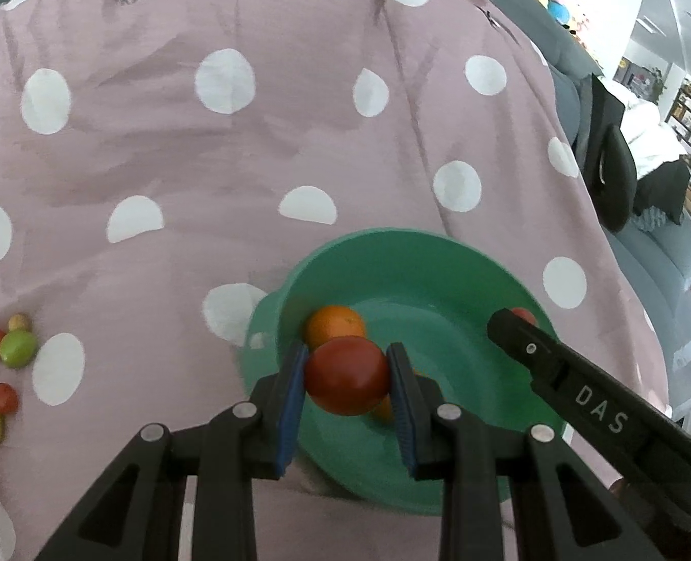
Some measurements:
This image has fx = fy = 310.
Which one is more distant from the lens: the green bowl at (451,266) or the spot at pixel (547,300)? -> That's the spot at pixel (547,300).
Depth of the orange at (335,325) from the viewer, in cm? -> The orange at (335,325) sits about 21.5 cm away.
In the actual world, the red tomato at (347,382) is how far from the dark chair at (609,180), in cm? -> I get 96.2 cm.
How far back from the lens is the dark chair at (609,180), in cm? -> Roughly 61.8 cm.
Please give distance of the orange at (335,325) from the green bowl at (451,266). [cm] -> It comes to 11.2 cm.
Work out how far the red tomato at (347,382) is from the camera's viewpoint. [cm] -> 10.3 cm from the camera.
